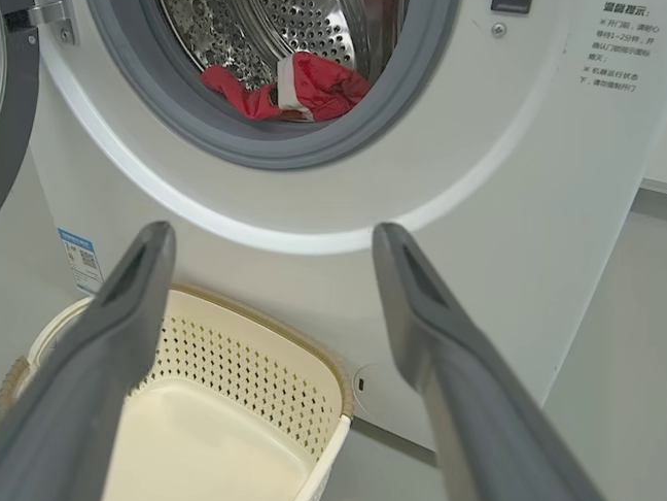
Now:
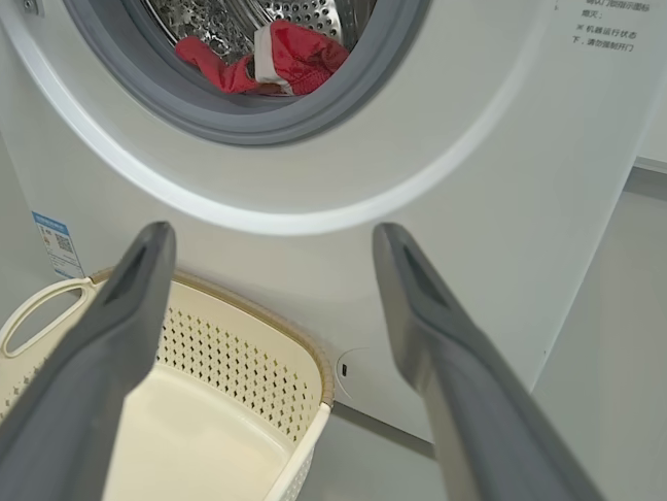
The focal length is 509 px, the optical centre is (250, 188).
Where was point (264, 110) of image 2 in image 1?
[287, 137]
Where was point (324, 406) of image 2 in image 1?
[345, 418]
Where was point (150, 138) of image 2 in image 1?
[177, 161]
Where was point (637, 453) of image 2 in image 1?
[645, 467]
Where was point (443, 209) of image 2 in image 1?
[458, 232]
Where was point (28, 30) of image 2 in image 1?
[63, 59]
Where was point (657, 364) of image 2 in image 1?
[663, 381]
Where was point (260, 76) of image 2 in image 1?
[283, 104]
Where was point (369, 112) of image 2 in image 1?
[388, 141]
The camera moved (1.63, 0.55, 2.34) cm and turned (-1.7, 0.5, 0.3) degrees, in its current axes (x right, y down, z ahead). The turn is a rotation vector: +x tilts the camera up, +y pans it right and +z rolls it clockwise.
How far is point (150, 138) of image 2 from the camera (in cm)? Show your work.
Same point in image 1: (177, 161)
Lens distortion: small
Corrected for the turn = (177, 161) rotated by (1.7, -0.5, -0.3) degrees = (172, 146)
Parallax in x = 172 - 150 = 22 px
Pixels from centre = 172 - 250 = -78 px
Depth = (focal length * move right - pixels from centre * move ahead) / parallax = (509 * 1.63 - (-78) * 2.34) / 22 = (829.67 - (-182.52)) / 22 = 1012.19 / 22 = 46.0 cm
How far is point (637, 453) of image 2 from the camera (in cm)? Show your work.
Same point in image 1: (645, 467)
Lens distortion: too large to triangulate
Estimated depth: about 46.5 cm
